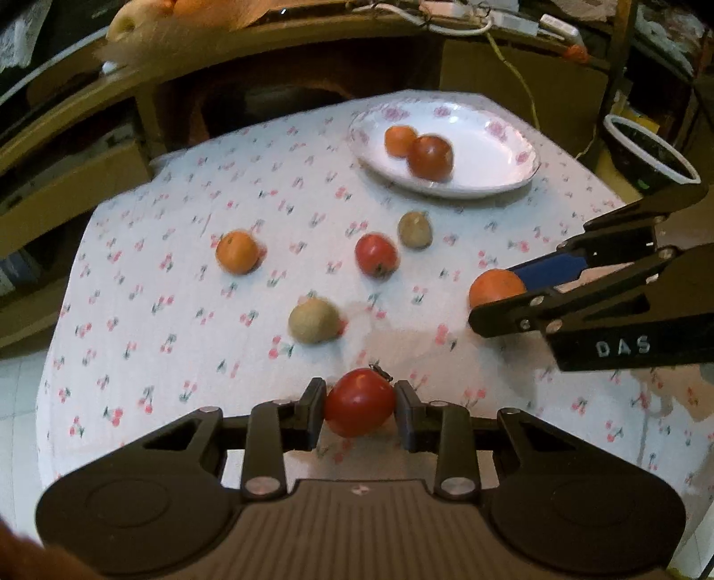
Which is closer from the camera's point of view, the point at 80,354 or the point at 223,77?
the point at 80,354

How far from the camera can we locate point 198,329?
198 mm

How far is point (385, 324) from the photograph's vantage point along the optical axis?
7.88 inches

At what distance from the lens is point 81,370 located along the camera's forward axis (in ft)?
0.570

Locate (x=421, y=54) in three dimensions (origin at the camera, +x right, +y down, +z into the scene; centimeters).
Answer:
(9.5, -38.8, 39.0)

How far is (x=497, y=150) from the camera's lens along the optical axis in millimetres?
294

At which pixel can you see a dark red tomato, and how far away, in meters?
[430,156], 0.241 meters

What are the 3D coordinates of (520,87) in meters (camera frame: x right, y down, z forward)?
(0.268, -0.369, 0.414)

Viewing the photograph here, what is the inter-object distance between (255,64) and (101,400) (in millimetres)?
463

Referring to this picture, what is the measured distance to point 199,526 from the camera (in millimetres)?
44

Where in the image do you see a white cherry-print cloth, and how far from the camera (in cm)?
(178, 222), 25.9 cm

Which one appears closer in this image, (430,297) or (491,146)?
(430,297)

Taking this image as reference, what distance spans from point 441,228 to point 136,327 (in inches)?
9.37

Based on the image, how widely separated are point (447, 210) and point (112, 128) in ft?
1.321

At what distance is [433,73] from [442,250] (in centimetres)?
35.3

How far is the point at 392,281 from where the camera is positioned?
21.8cm

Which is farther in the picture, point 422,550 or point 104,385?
point 104,385

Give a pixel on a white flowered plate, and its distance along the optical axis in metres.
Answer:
(491, 147), 0.298 metres

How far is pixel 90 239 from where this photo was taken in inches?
10.03

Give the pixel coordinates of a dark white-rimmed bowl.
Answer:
[646,156]

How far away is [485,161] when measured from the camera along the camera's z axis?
0.288m
